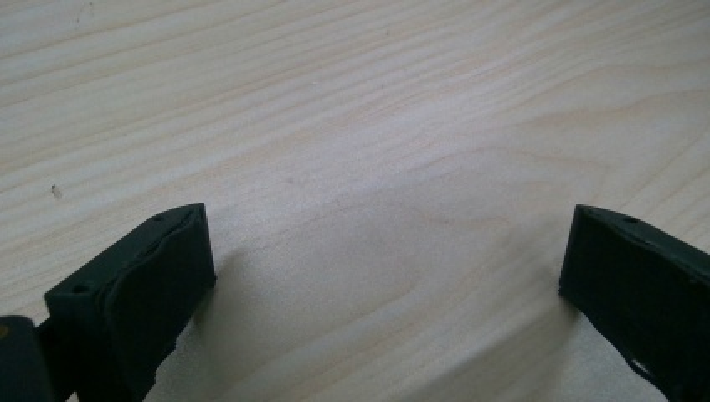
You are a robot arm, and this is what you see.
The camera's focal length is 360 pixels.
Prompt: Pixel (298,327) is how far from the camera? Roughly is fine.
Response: About 0.09 meters

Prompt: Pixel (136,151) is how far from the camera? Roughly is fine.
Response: About 0.12 meters

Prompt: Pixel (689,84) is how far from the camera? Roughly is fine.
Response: About 0.13 meters

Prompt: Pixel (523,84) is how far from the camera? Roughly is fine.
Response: About 0.13 meters

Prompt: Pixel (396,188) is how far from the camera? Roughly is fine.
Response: About 0.11 meters

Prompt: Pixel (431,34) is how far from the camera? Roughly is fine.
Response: About 0.14 meters

